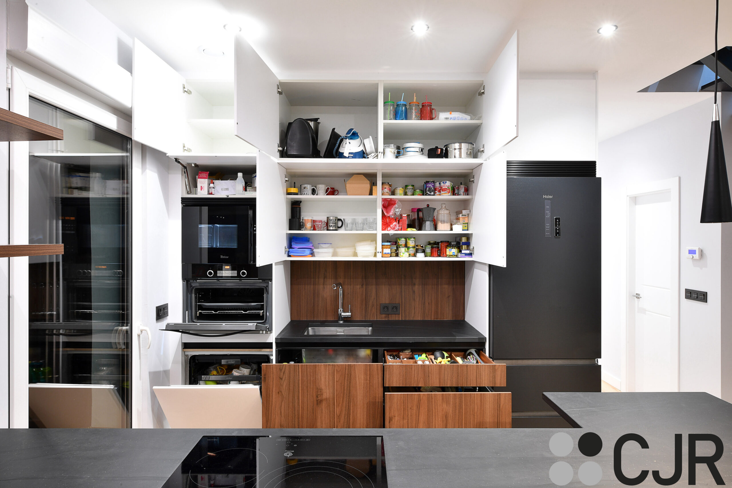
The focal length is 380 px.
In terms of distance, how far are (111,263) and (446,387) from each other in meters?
1.98

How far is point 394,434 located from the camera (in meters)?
1.18

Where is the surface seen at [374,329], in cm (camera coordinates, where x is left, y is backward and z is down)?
(-6, -257, 57)

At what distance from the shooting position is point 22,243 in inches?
57.8

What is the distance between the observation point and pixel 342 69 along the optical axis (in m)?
2.44

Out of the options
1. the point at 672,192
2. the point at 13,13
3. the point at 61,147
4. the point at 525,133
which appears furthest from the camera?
the point at 672,192

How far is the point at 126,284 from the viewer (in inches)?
83.7

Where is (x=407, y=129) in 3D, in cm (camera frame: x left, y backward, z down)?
(-28, -258, -78)

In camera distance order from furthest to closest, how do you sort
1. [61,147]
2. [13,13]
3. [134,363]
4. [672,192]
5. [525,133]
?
[672,192] > [525,133] > [134,363] > [61,147] > [13,13]

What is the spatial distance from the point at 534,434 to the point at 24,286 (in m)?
1.87

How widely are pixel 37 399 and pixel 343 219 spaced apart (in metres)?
1.90

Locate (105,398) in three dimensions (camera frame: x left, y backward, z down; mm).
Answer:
(1340, -1971, 796)

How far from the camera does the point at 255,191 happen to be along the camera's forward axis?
2.46 metres

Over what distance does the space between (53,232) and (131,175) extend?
0.58m

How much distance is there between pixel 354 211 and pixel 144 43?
1.61 m

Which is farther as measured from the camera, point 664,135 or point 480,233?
point 664,135

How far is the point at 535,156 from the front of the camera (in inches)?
99.3

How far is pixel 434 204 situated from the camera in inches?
112

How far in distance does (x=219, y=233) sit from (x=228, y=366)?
88 centimetres

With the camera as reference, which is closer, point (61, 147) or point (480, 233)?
point (61, 147)

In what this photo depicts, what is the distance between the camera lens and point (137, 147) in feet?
7.06

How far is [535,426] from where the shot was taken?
2.24 meters

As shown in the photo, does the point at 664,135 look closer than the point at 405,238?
No
